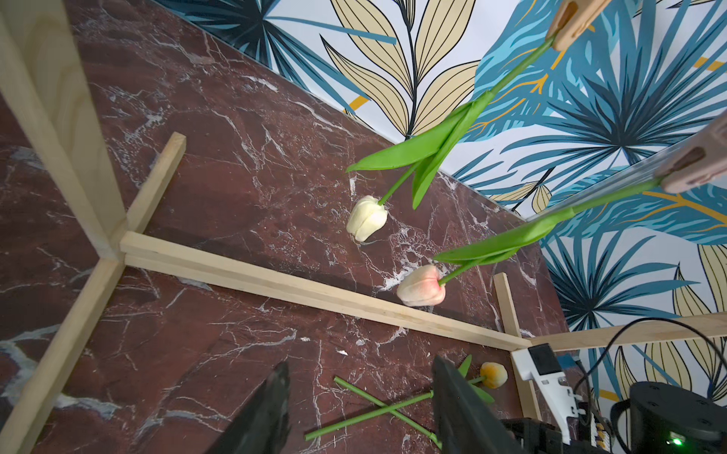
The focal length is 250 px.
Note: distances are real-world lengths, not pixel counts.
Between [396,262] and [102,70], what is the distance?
442mm

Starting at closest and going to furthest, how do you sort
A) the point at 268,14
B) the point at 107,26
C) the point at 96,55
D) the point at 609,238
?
the point at 96,55 → the point at 107,26 → the point at 268,14 → the point at 609,238

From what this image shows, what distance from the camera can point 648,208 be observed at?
2.056 ft

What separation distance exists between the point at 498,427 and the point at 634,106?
761 mm

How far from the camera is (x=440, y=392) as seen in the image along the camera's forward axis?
8.6 cm

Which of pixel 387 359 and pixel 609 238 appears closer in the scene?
pixel 387 359

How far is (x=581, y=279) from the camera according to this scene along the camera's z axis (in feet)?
2.31

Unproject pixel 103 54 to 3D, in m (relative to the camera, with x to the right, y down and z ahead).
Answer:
(-0.312, -0.194, 0.303)

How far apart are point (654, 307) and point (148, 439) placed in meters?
0.90

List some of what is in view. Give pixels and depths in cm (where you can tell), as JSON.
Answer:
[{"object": "marble floor", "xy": [197, 354], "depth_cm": 23.6}, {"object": "cream-white tulip", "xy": [367, 218]}]

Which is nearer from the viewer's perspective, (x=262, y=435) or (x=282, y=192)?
(x=262, y=435)

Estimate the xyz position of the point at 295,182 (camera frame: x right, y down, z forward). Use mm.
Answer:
(-101, -62, 378)

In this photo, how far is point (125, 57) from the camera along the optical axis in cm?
31.7

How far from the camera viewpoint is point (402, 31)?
431 millimetres

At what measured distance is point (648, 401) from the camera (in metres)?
0.23

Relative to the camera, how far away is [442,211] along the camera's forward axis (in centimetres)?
56.0

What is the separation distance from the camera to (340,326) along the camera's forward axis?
0.32 m

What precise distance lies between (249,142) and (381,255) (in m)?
0.25
